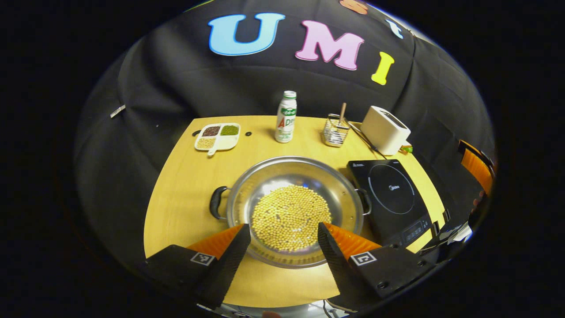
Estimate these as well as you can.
From the camera's point of view, which is nearer: the point at (301, 96) or the point at (191, 125)?
(a) the point at (301, 96)
(b) the point at (191, 125)
b

Calculate the distance from the point at (301, 96) to the point at (362, 194).
(a) 0.89 m
(b) 0.59 m
(c) 0.26 m
(d) 0.40 m
b

Looking at this photo, what's the depth of the point at (362, 194)?
(a) 2.33 m
(b) 1.19 m
(c) 0.31 m
(d) 0.61 m
c

I'd like the distance from the camera to the point at (291, 92).
(a) 0.40 m
(b) 0.69 m
(c) 0.23 m
a

Can you tell how far the point at (323, 83) is from the camera?
(a) 0.40 m
(b) 1.31 m
(c) 0.88 m
(d) 0.59 m
d

How far are the point at (341, 137) and the point at (291, 92) from each other?
(a) 0.40 m
(b) 0.94 m
(c) 0.62 m
(d) 0.26 m
d

I'm wondering how far the point at (323, 83) is from the point at (293, 116).
(a) 0.37 m
(b) 0.26 m
(c) 0.18 m
a

Can you tell if the point at (341, 137) is more than 0.22 m away from the camera?
(a) Yes
(b) No
a

